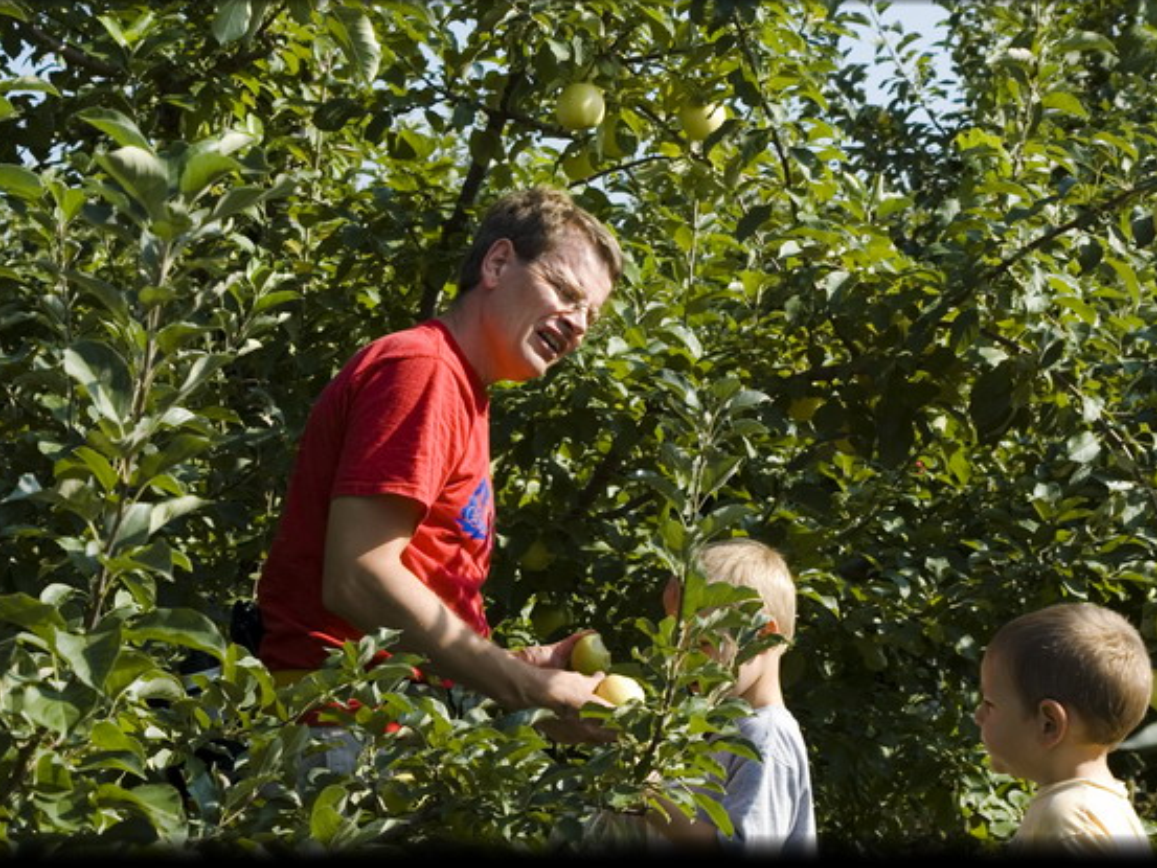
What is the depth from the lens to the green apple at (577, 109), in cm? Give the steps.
Edges: (555, 107), (605, 106)
Actual span across the line of sight ~ 11.0 cm
Span in pixels = sqrt((605 - 555)**2 + (107 - 106)**2) = 50 px
Focal length ~ 1510 px
Distance from the camera = focal length * actual span / span in pixels = 1510 * 11.0 / 50 = 332.2 cm
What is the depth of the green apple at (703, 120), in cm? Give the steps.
Edges: (680, 119), (726, 119)
Actual span across the line of sight ~ 10.7 cm
Span in pixels = 726 - 680 = 46 px
Distance from the camera = focal length * actual span / span in pixels = 1510 * 10.7 / 46 = 351.2 cm
